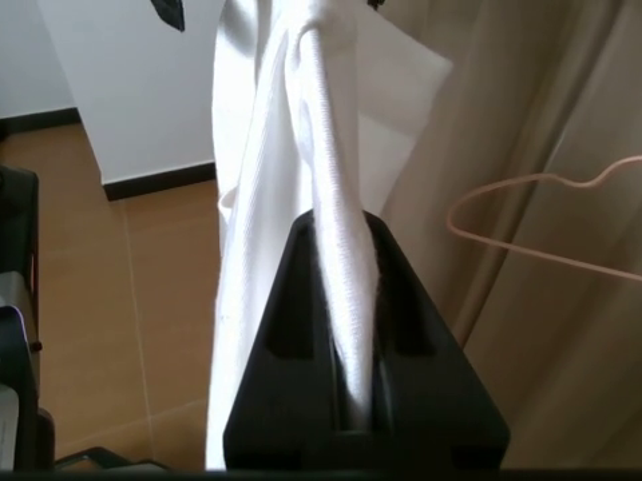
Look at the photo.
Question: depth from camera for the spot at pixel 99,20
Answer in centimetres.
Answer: 135.0 centimetres

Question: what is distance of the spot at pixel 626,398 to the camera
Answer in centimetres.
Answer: 69.2 centimetres

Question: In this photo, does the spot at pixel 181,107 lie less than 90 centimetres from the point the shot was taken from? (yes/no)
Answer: No

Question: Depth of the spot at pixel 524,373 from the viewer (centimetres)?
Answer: 91.0 centimetres

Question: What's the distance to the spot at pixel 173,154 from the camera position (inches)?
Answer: 68.0 inches

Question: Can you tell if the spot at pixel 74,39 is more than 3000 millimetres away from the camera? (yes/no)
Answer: No

